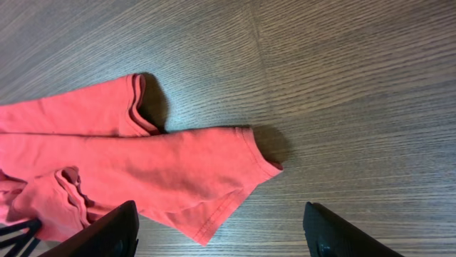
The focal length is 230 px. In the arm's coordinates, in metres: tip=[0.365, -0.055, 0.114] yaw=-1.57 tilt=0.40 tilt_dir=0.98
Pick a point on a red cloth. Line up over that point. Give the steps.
Red cloth: at (89, 159)
Where the gripper would land: (272, 139)
Gap right in the picture ≈ -0.225 m
Gap up in the picture ≈ -0.044 m
Picture right, in the arm's axes = (cos(yaw), sin(yaw)) = (cos(-1.57), sin(-1.57)) = (0.001, -1.000)
Picture up, in the arm's axes = (-sin(yaw), cos(yaw)) = (1.000, 0.001)
Move = gap right * picture right + gap up * picture up = -0.225 * (0.001, -1.000) + (-0.044) * (1.000, 0.001) = (-0.044, 0.225) m
New position = tip + move = (0.365, -0.055) + (-0.044, 0.225) = (0.321, 0.170) m
Length of the move = sqrt((-0.044)^2 + 0.225^2) = 0.229 m
Lined up before moving (within 0.02 m)? 0.229 >= 0.02, so no
